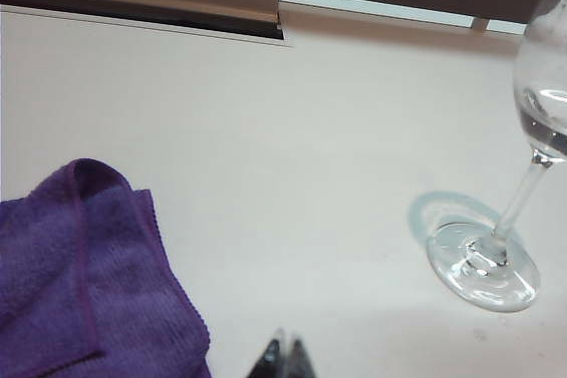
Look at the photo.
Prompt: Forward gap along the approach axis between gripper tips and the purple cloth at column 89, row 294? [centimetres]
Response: 9.3

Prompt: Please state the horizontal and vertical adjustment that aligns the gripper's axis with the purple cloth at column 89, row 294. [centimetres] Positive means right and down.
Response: [-10.3, 7.2]

